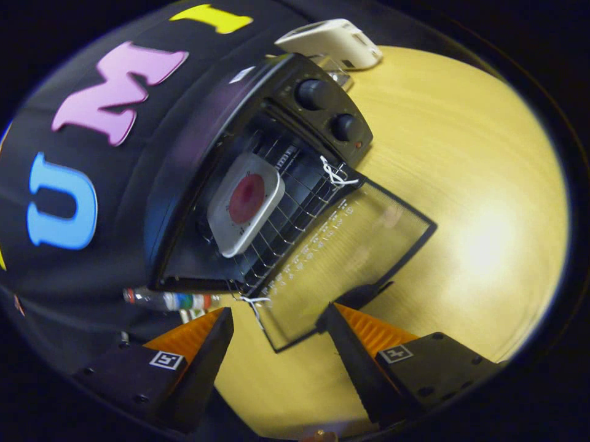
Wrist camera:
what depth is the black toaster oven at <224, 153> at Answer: 6 in
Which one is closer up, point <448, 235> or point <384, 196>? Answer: Point <448, 235>
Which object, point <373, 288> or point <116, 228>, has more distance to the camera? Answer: Point <116, 228>
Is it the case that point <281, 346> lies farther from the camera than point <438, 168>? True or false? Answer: True
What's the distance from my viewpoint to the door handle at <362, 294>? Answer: 9 in
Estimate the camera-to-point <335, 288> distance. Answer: 9 in
